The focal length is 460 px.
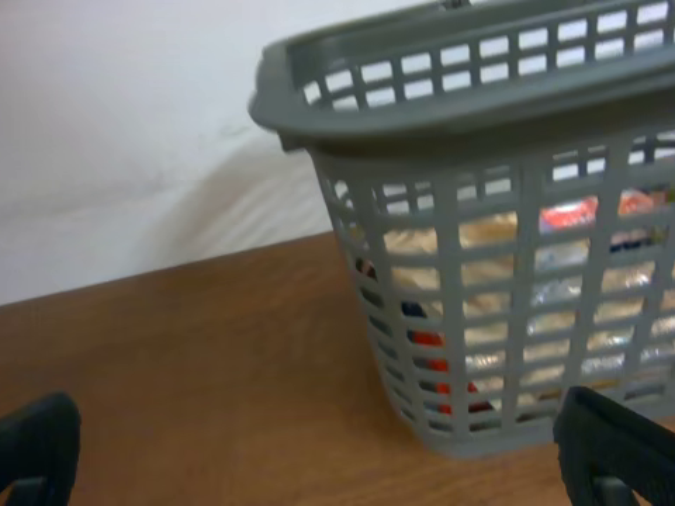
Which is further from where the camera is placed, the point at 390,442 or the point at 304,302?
the point at 304,302

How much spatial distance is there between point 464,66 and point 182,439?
0.42m

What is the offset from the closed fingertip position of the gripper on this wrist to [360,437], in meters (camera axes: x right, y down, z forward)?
(0.020, 0.115, 0.271)

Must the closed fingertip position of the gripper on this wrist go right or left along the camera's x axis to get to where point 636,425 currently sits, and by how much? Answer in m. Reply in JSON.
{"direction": "right", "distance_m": 0.051}

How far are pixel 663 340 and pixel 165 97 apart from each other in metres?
0.54

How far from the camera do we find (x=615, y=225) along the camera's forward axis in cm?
19.6

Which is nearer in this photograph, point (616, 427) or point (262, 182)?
point (616, 427)

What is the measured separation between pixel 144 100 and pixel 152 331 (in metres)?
0.28

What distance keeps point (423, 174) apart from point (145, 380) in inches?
16.02

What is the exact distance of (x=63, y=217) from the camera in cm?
60.3

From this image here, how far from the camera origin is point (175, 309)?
1.853 ft

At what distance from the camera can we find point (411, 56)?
0.41 m

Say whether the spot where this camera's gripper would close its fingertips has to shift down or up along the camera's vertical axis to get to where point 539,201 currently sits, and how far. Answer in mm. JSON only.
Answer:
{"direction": "up", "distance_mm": 55}

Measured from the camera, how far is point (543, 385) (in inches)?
10.73

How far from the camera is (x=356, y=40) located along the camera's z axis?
1.301 feet

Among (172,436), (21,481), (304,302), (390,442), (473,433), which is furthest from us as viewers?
(304,302)

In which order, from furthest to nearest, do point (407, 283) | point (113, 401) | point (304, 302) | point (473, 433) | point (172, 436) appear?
point (304, 302)
point (113, 401)
point (172, 436)
point (473, 433)
point (407, 283)

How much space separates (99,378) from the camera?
483 millimetres

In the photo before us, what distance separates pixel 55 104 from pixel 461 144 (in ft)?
1.79

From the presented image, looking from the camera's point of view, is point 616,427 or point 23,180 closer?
point 616,427

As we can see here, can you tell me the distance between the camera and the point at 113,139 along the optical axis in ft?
1.84

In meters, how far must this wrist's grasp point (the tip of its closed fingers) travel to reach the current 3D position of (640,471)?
0.05

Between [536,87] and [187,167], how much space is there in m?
0.52

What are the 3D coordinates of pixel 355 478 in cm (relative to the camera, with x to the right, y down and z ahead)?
(1.3, 16.8, 33.8)

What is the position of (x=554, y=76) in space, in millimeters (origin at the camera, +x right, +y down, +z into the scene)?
(70, -57, 147)

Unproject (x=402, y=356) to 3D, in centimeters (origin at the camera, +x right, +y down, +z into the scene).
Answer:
(3.8, 6.0, 26.8)

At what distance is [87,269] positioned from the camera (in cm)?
64.6
